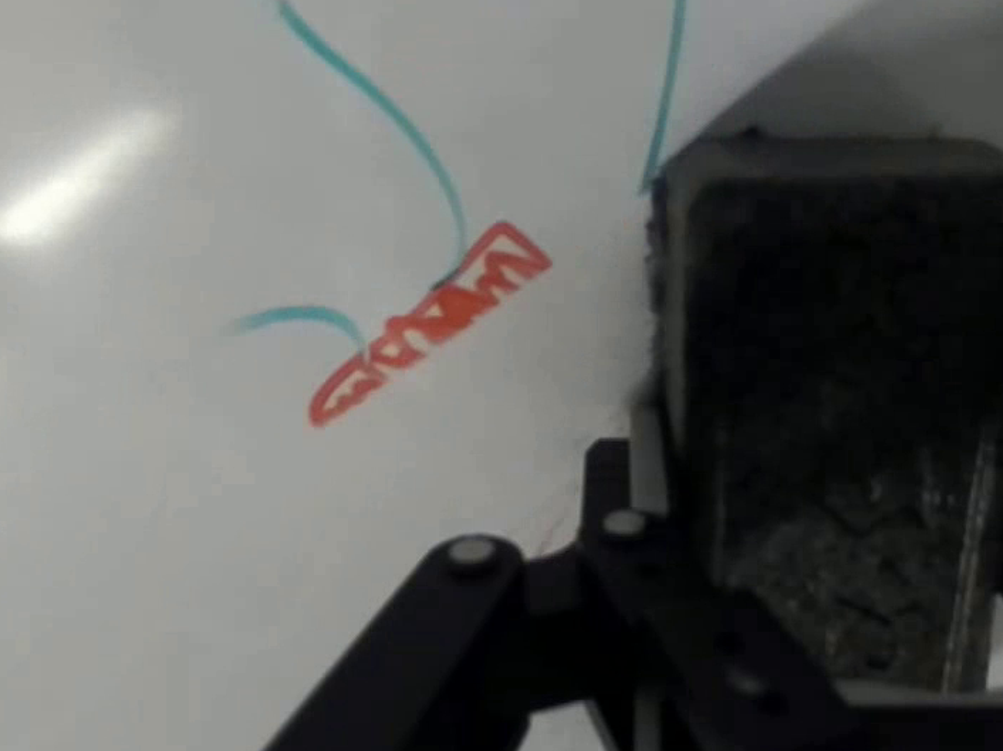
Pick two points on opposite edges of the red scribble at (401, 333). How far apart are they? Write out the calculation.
True span ≈ 4.3 cm
Edges: (311, 400), (530, 240)
Span in the image = √((530 − 311)² + (400 − 240)²) = 271 px
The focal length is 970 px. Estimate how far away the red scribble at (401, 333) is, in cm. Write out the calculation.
Depth = focal length × true span ÷ span in the image = 970 × 4.3 ÷ 271 = 15.4 cm
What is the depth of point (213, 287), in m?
0.142
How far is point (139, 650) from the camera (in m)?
0.165
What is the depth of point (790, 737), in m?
0.083
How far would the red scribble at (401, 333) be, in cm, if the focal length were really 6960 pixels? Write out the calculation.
Depth = focal length × true span ÷ span in the image = 6960 × 4.3 ÷ 271 = 110.4 cm
